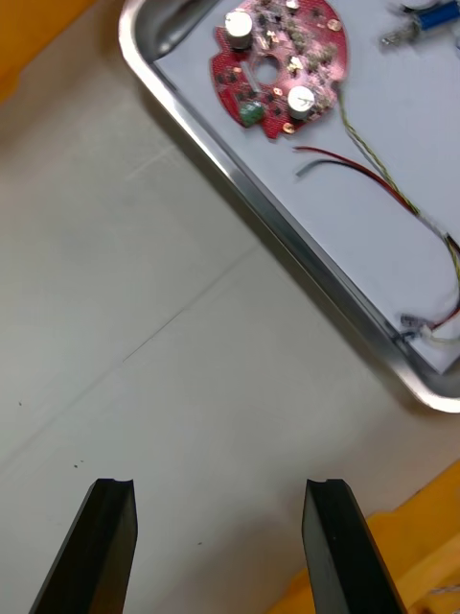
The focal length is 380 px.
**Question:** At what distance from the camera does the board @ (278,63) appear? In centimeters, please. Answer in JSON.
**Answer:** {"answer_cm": 25.8}

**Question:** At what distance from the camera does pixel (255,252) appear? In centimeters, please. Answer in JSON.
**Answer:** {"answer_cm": 27.0}

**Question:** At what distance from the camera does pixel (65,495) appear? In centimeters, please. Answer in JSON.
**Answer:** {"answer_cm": 27.8}

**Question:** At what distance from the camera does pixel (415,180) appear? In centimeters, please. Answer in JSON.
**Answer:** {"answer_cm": 26.7}

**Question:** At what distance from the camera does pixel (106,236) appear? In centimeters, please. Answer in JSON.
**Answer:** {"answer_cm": 26.6}

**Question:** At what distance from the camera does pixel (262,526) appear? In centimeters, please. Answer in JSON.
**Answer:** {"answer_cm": 27.6}

